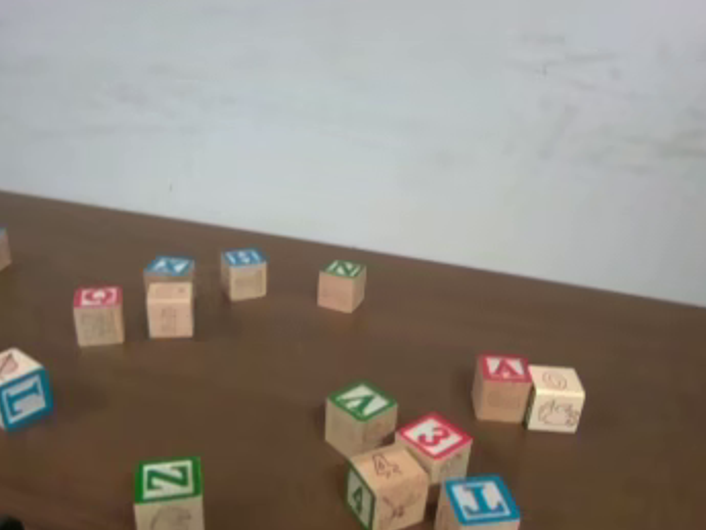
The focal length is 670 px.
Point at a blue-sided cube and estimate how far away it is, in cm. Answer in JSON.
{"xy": [479, 518], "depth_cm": 30.5}
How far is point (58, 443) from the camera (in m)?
0.373
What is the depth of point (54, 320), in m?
0.491
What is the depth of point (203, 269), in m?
0.588
